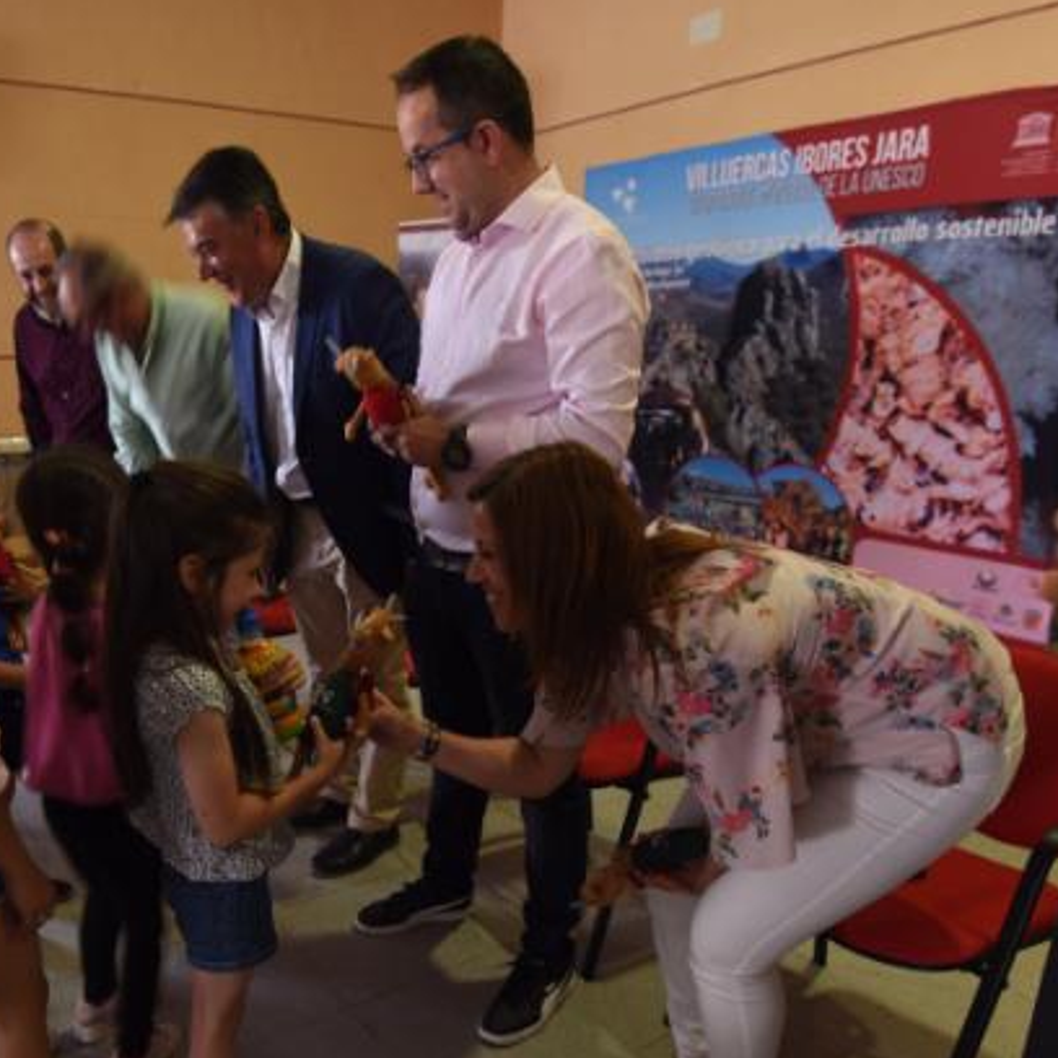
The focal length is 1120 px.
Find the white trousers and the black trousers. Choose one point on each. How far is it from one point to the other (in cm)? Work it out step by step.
White trousers: pixel (797, 908), depth ~ 134.9 cm
Black trousers: pixel (491, 709), depth ~ 186.0 cm
Offset across the image ~ 38.8 cm
Depth offset = 186.0 - 134.9 = 51.1 cm
Total distance = sqrt(offset across the image**2 + depth offset**2) = sqrt(38.8**2 + 51.1**2) = 64.2 cm
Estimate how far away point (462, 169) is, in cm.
166.4
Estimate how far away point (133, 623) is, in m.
1.273
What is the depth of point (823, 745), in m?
1.376
